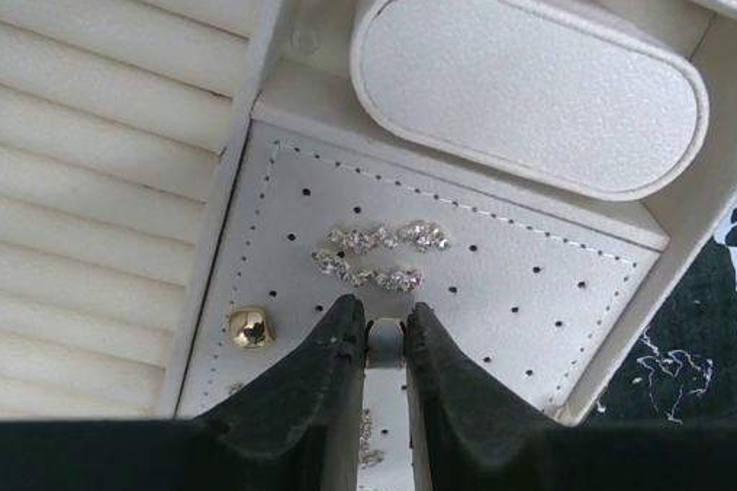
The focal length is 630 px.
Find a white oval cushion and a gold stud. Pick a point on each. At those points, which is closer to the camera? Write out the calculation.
White oval cushion: at (505, 74), depth ≈ 11.6 cm
Gold stud: at (248, 318), depth ≈ 15.4 cm
Comparison: 11.6 < 15.4
Closer: white oval cushion
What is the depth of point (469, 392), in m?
0.088
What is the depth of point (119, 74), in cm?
13.2
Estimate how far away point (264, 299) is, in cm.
15.2
